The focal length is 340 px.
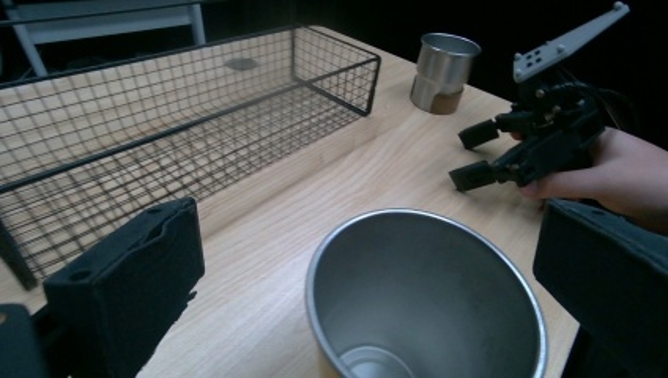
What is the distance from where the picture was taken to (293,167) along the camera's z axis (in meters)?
0.350

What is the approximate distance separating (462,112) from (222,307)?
1.332ft

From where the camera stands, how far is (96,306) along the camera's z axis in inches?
2.17

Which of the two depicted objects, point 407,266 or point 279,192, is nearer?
point 407,266

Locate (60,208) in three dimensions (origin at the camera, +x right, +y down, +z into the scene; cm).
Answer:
(-22.3, 1.6, 27.6)

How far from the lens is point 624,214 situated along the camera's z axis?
0.289 m

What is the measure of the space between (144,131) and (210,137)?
7.1 centimetres

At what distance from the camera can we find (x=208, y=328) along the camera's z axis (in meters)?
0.219

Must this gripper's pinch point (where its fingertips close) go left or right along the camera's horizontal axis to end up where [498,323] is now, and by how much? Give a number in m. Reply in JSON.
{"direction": "right", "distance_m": 0.061}

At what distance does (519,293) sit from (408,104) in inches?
15.12

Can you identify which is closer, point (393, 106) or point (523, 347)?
point (523, 347)

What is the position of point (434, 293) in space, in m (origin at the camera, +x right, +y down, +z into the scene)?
(0.051, 0.054, 0.176)

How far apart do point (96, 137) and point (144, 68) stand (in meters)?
0.182

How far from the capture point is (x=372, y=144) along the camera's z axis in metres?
0.396

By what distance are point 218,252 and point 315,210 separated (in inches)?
3.56

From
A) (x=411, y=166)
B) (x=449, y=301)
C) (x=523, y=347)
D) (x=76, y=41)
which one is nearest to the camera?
(x=523, y=347)

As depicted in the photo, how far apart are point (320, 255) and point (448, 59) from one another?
1.210 ft

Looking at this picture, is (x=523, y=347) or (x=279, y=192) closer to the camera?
(x=523, y=347)

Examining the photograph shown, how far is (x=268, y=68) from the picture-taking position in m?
0.525

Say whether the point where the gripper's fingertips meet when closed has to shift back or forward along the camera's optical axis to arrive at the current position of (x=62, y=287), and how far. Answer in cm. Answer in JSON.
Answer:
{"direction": "back", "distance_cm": 6.0}

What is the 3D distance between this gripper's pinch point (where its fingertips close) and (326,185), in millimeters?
222

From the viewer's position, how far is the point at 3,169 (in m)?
0.305

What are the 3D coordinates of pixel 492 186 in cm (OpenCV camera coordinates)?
(16.7, -0.3, 36.2)

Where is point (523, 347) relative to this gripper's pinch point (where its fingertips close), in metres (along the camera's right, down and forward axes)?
(0.061, 0.051, 0.012)

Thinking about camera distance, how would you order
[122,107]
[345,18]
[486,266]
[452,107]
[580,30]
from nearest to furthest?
[486,266] < [580,30] < [122,107] < [452,107] < [345,18]

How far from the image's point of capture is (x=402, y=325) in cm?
19.5

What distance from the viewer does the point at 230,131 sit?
38.3cm
